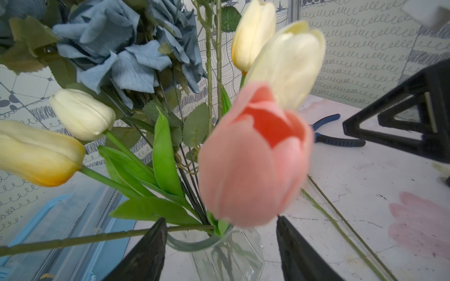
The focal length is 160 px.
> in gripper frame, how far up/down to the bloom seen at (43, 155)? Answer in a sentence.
The up/down move of the end effector in its own frame that lines it up with the bloom seen at (43, 155) is 3.7 centimetres up.
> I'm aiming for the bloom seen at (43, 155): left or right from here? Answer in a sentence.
To reach the bloom seen at (43, 155), the hand has to go left.
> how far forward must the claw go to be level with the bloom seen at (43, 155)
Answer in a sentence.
Moving straight along its axis, the tool tip reaches the level of the bloom seen at (43, 155) after 1.5 centimetres.
